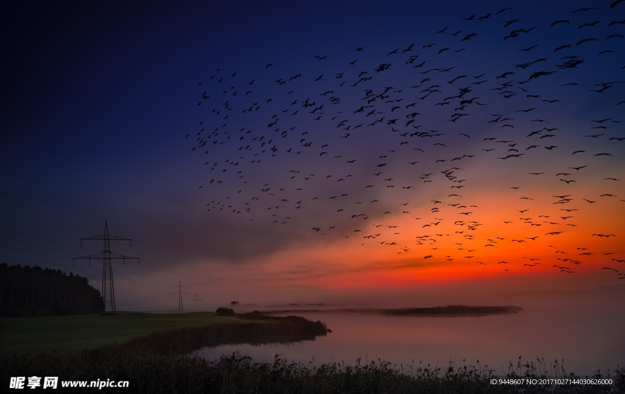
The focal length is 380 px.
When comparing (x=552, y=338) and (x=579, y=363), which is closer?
(x=579, y=363)

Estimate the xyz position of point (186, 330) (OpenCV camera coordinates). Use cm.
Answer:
(-1825, 1927, 5503)

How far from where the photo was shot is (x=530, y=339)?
6228 centimetres

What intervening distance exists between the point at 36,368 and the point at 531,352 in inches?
1976

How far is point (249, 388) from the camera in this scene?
18219 mm

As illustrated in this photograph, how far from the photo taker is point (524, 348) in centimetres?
5144

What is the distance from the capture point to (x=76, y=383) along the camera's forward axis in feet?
61.1

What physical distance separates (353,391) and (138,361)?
11738 mm

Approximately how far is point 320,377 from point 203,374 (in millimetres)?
6239

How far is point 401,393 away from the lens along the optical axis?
59.6ft

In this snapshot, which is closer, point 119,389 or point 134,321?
point 119,389

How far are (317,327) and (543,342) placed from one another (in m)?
39.4

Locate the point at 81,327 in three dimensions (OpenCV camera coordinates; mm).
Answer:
(-32601, 18432, 53625)

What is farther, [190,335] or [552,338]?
[552,338]

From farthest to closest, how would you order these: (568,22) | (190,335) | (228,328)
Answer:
(228,328), (190,335), (568,22)

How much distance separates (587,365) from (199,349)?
42.5 metres

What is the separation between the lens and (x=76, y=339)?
4053 cm

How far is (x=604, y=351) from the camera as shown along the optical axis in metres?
49.6

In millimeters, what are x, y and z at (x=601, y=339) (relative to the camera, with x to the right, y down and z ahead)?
(48246, 23843, 63438)

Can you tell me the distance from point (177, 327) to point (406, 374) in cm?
4630

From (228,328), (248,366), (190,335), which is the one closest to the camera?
(248,366)

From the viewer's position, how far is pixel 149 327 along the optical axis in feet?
192

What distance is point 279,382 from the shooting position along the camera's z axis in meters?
19.7
